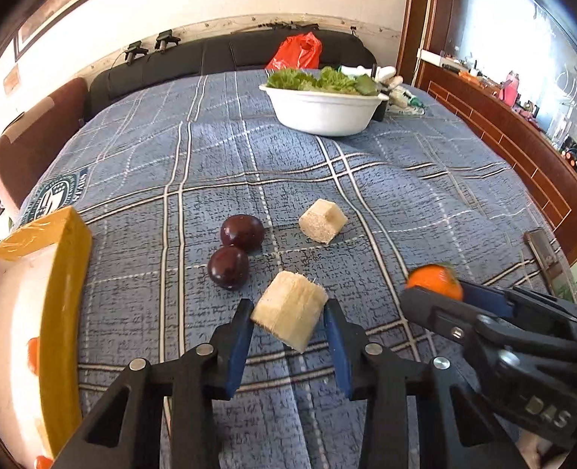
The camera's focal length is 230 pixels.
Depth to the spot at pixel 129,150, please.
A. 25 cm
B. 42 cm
A. 25 cm
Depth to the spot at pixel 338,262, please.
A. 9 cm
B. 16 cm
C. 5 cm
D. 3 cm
B. 16 cm
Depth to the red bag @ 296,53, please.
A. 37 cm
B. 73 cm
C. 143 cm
B. 73 cm
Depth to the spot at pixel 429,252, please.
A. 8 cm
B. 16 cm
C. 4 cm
B. 16 cm
